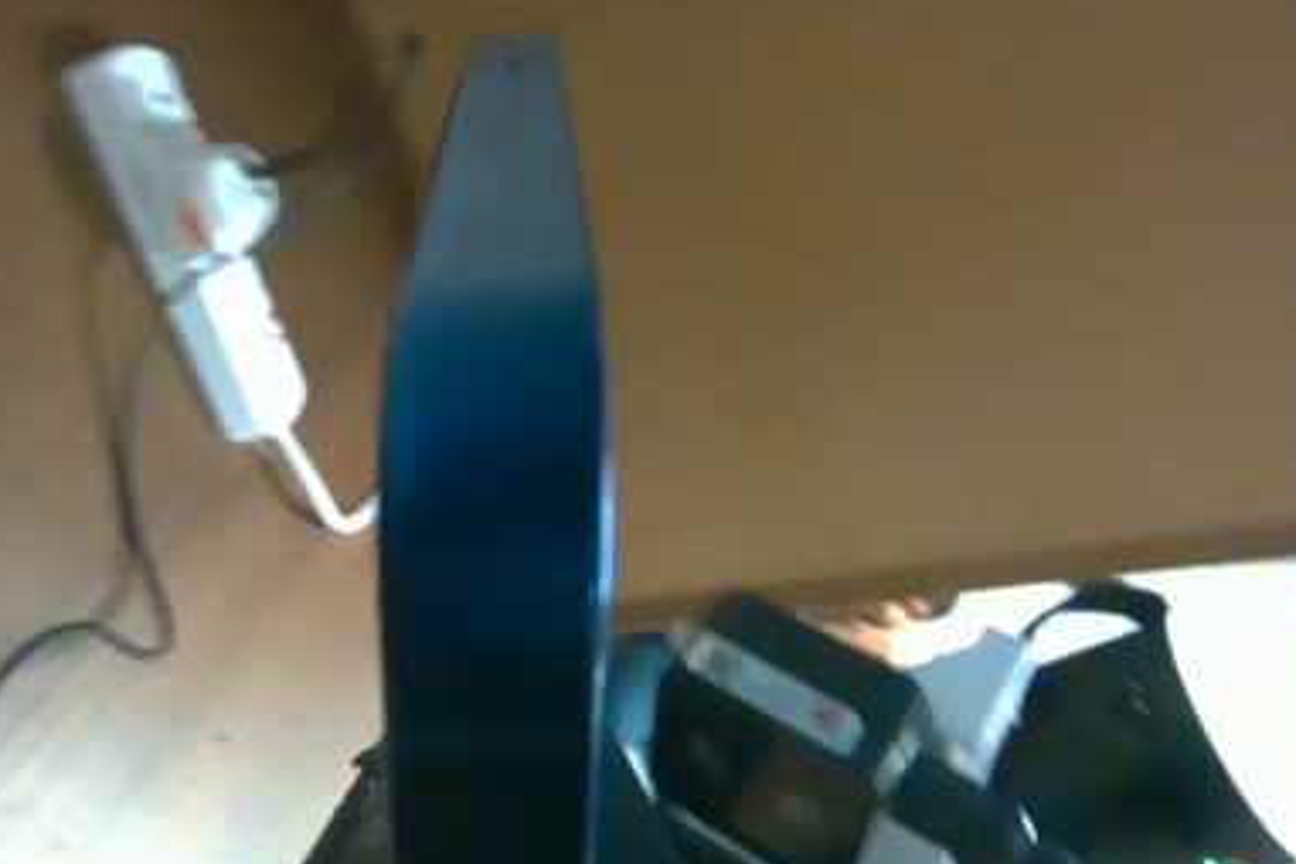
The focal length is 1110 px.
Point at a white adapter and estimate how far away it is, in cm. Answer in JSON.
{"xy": [195, 205], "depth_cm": 52.2}
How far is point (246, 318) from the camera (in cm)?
57.9
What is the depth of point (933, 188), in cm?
83.5
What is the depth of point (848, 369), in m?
0.896
